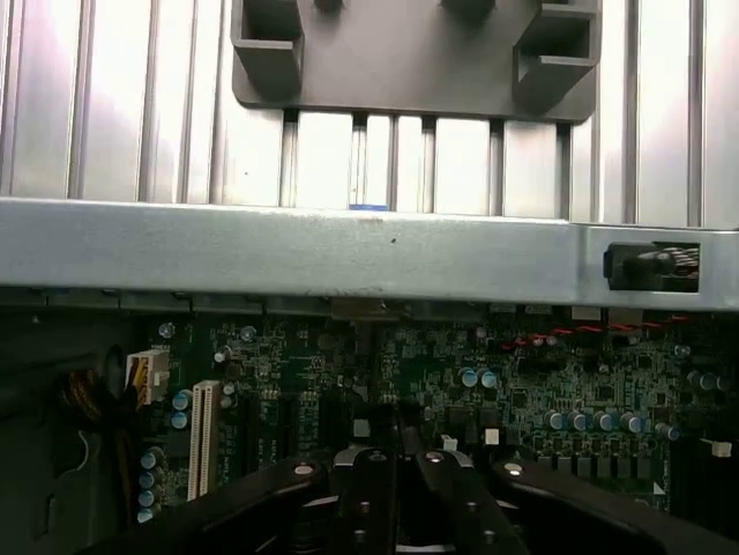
<question>0.12 meters: is the motherboard at column 521, row 371 farther than that from the camera? (Y/N)</question>
<answer>Y</answer>
<question>Depth check: is the spot at column 661, row 377 in front of the spot at column 405, row 250 from the camera's point of view? (Y/N)</question>
<answer>N</answer>
<question>Find which of the spot at column 686, row 45 and the spot at column 601, row 463 lies farther from the camera.</question>
<answer>the spot at column 686, row 45</answer>
<question>How far away does the spot at column 560, row 44 sit from the point where this was shot?</question>
<answer>about 0.236 meters</answer>
<question>Who's closer to the camera, the spot at column 135, row 264 or the spot at column 666, row 347?</question>
<answer>the spot at column 135, row 264</answer>
<question>Length of the straight line joining the spot at column 560, row 44 and the motherboard at column 521, row 371?</question>
<answer>about 0.172 meters</answer>
<question>Find the real distance, not the image one, between the spot at column 686, row 45 and the spot at column 601, row 463.</question>
<answer>about 0.247 meters</answer>
